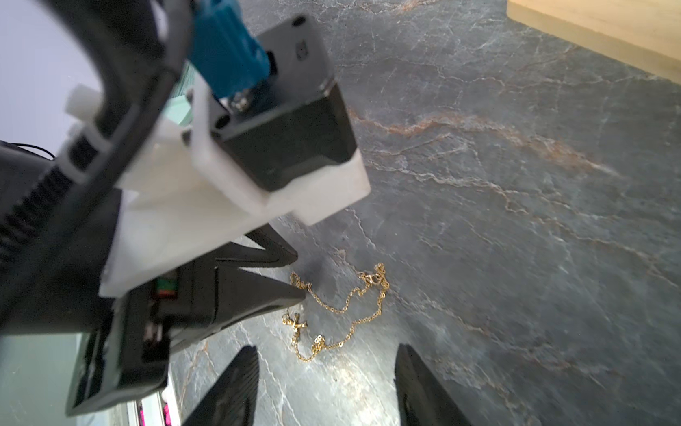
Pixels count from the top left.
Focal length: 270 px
1. Not the pixel distance, the real one: how far is the spot at pixel (588,228) from the spot at pixel (111,375)? Tell me briefly.
Around 0.196 m, point to point.
2. What's the distance from my viewpoint to the spot at pixel (111,375)? Answer in a sentence.
I'd say 0.079 m.
3. Determine whether the spot at pixel (540,337) is positioned farther from the camera than the spot at pixel (433,106). Return a boolean.
False
4. Looking at this photo, what's the depth of the spot at pixel (588,228)? Tell me briefly.
Somewhere near 0.134 m.
5. Does the spot at pixel (359,414) lie farther from the camera than the spot at pixel (192,294)? Return a boolean.
True
